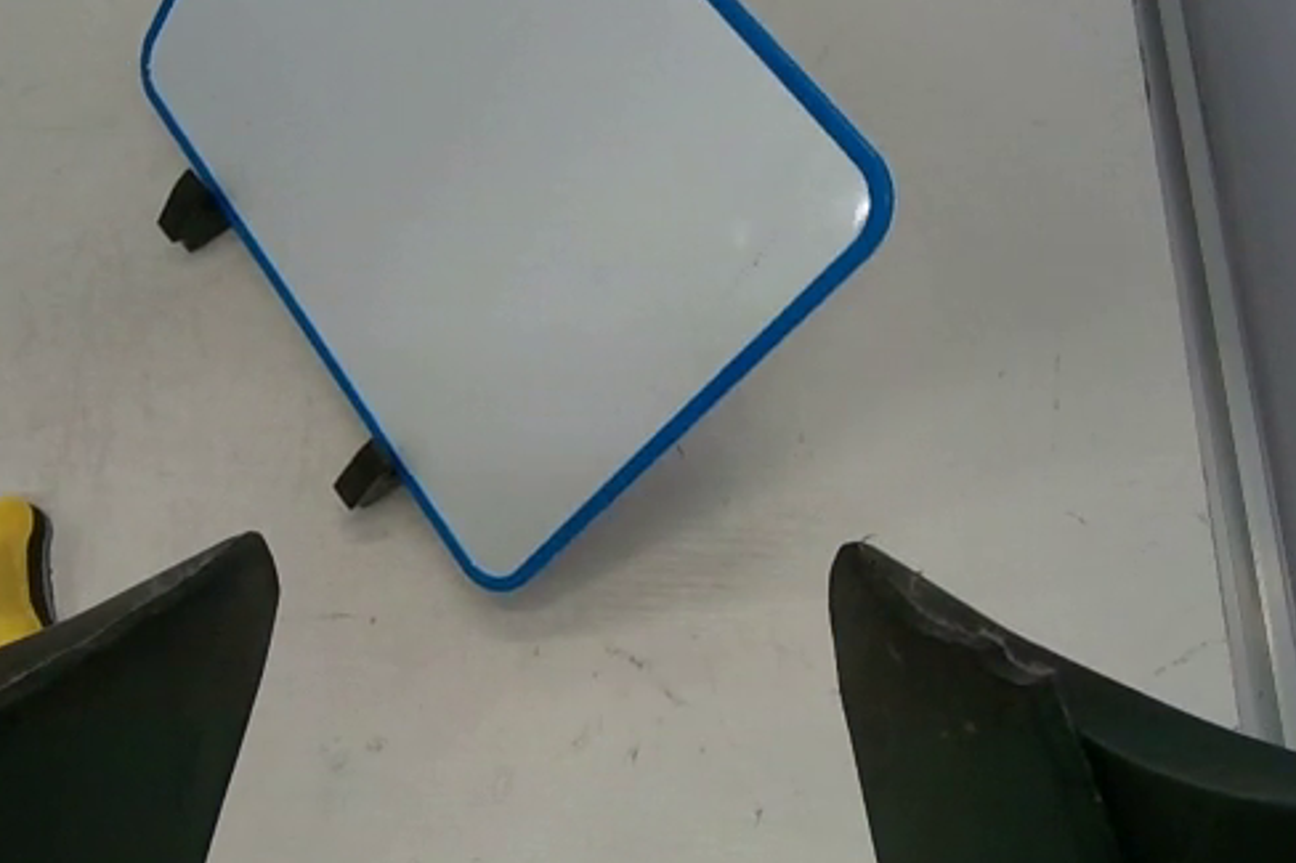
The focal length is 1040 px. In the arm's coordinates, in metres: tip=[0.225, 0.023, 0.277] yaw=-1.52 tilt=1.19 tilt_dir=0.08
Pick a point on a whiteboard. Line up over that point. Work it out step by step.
Whiteboard: pixel (543, 192)
Spot straight below the gripper: (620, 698)
Error right in the picture ~ -0.022 m
Error up in the picture ~ 0.157 m
Picture right, in the arm's axes = (cos(yaw), sin(yaw)) = (cos(-1.52), sin(-1.52)) = (0.051, -0.999)
Picture up, in the arm's axes = (-sin(yaw), cos(yaw)) = (0.999, 0.051)
Move = error right * picture right + error up * picture up = -0.022 * (0.051, -0.999) + 0.157 * (0.999, 0.051) = (0.156, 0.030) m
Target = tip + move = (0.225, 0.023) + (0.156, 0.030) = (0.381, 0.053) m
Distance to move = sqrt(0.156**2 + 0.030**2) = 0.159 m
Already lined up (within 0.02 m)? 0.159 >= 0.02, so no
